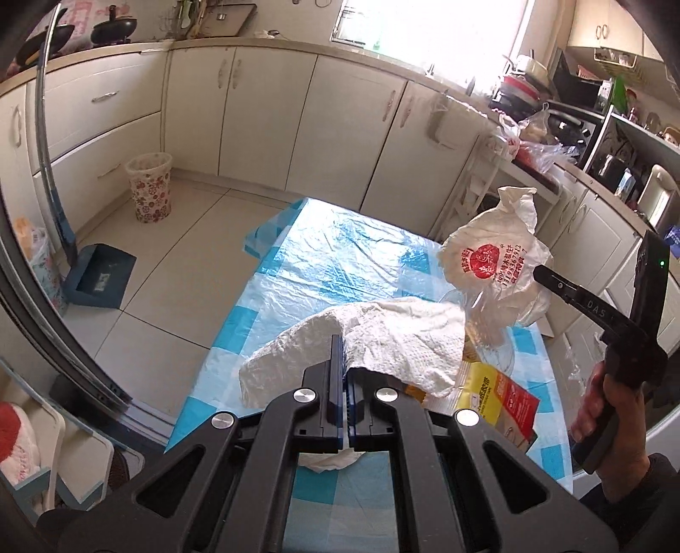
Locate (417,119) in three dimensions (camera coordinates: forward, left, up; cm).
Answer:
(87.9, -31.8, 62.7)

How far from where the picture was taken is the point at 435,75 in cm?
114.5

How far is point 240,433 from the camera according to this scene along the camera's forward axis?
0.213ft

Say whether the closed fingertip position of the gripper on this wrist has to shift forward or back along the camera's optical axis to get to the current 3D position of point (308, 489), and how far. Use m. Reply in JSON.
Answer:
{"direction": "forward", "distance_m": 0.026}

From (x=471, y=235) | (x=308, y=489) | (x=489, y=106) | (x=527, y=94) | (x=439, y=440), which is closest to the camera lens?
(x=439, y=440)

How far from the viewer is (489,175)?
0.82m

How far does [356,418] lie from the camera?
7.2cm

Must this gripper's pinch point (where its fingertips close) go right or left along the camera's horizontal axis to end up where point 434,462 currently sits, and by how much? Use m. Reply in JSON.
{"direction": "right", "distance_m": 0.023}

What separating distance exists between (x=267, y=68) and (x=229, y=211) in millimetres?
659

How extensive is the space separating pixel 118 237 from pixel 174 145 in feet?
1.82

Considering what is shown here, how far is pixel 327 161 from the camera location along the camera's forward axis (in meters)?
1.06

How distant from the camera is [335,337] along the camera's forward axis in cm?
11.7

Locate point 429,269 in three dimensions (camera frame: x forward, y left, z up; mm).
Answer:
(422, -153, 12)

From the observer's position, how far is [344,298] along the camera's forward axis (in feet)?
1.05

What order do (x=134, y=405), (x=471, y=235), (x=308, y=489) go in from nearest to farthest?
(x=308, y=489)
(x=471, y=235)
(x=134, y=405)

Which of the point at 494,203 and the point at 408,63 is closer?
the point at 494,203

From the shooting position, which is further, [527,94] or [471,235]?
[527,94]

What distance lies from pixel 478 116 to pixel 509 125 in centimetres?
16.4

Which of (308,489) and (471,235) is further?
(471,235)

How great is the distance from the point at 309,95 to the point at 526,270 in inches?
39.83

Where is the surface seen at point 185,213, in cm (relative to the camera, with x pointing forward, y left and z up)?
(99.5, 67.9, 27.8)

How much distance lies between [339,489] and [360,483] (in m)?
0.02

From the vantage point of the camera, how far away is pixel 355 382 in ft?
0.29

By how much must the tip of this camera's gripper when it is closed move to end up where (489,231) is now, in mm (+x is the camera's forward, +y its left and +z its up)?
(109, -158, 82)

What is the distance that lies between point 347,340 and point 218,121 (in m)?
1.23

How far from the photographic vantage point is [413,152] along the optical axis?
97.7 cm

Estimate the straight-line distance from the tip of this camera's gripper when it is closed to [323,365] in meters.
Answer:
0.03
